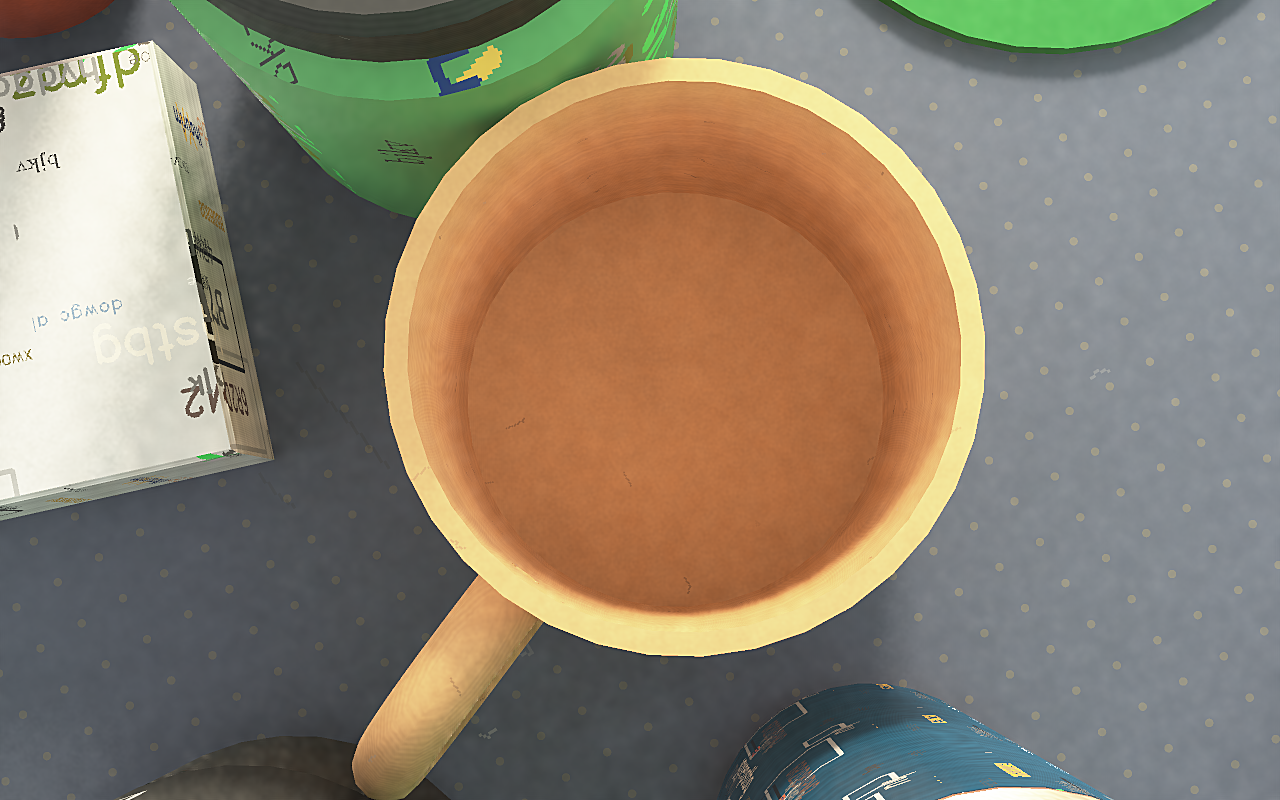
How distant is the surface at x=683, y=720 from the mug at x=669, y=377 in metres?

0.058 metres

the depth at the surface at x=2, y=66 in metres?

0.321 metres

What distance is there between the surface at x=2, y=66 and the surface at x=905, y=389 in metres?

0.165 metres

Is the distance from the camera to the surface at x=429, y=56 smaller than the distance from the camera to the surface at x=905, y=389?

yes

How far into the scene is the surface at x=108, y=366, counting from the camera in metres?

0.287 metres

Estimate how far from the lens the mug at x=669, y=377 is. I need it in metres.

0.313 metres

